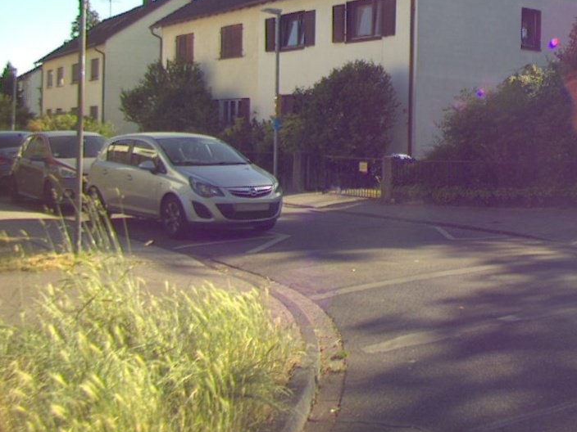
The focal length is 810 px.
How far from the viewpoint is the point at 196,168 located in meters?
11.9

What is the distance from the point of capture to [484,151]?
1704cm

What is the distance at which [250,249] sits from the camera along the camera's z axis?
10.6m

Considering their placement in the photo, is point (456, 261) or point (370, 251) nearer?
point (456, 261)

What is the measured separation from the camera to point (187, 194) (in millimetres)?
11664

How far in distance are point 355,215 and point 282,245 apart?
4381 mm

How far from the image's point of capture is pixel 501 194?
53.3 ft

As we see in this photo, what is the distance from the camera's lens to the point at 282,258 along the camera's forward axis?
31.9 ft

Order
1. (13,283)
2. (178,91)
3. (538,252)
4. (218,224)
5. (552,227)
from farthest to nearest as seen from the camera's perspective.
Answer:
(178,91), (552,227), (218,224), (538,252), (13,283)

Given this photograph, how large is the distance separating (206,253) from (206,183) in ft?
5.35

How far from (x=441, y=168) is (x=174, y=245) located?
7825mm

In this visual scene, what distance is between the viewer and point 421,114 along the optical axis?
23.2m

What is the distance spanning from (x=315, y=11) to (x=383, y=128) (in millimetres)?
6549

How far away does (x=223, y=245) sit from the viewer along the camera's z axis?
1094 centimetres

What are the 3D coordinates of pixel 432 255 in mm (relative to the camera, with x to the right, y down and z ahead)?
(1763, 470, 9833)

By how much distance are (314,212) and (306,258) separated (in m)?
6.22

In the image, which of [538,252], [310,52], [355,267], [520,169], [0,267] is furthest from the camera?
[310,52]

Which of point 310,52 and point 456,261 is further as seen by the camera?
point 310,52

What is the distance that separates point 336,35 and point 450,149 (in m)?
9.76

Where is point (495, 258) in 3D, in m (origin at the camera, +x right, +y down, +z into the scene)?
(2.48, 0.50, 9.58)

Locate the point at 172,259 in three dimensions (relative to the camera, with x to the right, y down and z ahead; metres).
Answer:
(-1.28, 0.46, 9.54)

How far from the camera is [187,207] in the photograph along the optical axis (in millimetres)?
11625
